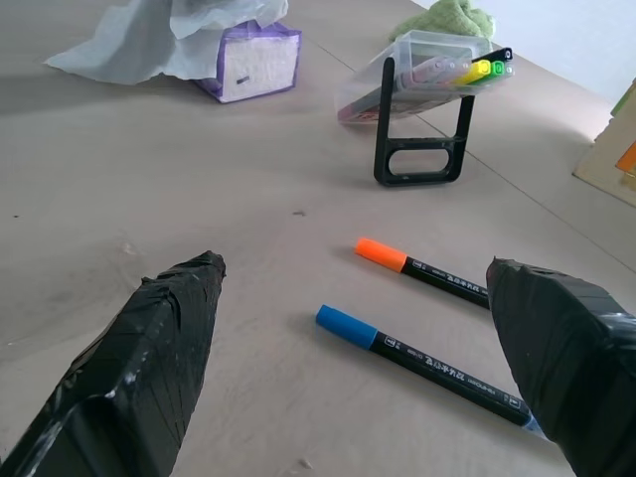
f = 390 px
The estimated depth of the purple tissue pack at x=247, y=61 from the camera is 343 mm.
From the lens, the point at x=391, y=446 is about 170 mm away.
For the point at x=94, y=57 versus the point at x=219, y=445, closer to the camera is the point at x=219, y=445.
Along the camera's viewing axis, the point at x=346, y=103 is 348 mm out.
The direct distance between the purple tissue pack at x=247, y=61 and the point at x=258, y=269 works out to 211 mm.
Of the point at x=545, y=227 and the point at x=322, y=430, nearest the camera position is the point at x=322, y=430.
The depth of the point at x=258, y=269 is 227 mm.
